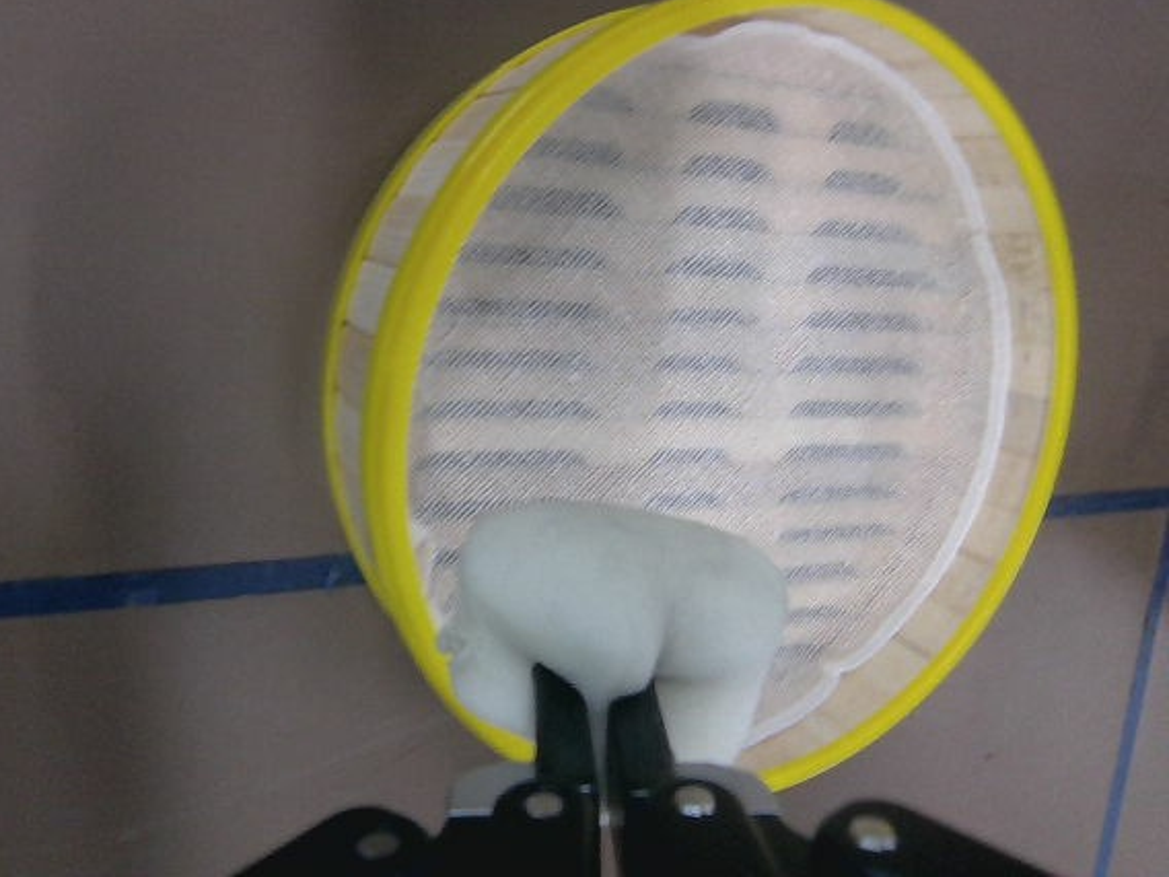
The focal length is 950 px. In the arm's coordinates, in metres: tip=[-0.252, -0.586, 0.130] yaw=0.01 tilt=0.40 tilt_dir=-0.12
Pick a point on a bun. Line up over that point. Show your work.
Bun: at (614, 622)
Going straight down, the gripper lands at: (410, 542)
Offset right in the picture ≈ -0.003 m
Offset up in the picture ≈ 0.024 m, after correcting for the viewing angle (in raw pixels, the point is below the landing spot)
Picture right, in the arm's axes = (cos(yaw), sin(yaw)) = (cos(0.01), sin(0.01)) = (1.000, 0.010)
Picture up, in the arm's axes = (-sin(yaw), cos(yaw)) = (-0.010, 1.000)
Move = offset right × picture right + offset up × picture up = -0.003 × (1.000, 0.010) + 0.024 × (-0.010, 1.000) = (-0.003, 0.024) m
New position = tip + move = (-0.252, -0.586) + (-0.003, 0.024) = (-0.255, -0.562) m
Distance to move = √((-0.003)² + 0.024²) = 0.024 m
Lined up before moving (within 0.02 m)? 0.024 ≥ 0.02, so no
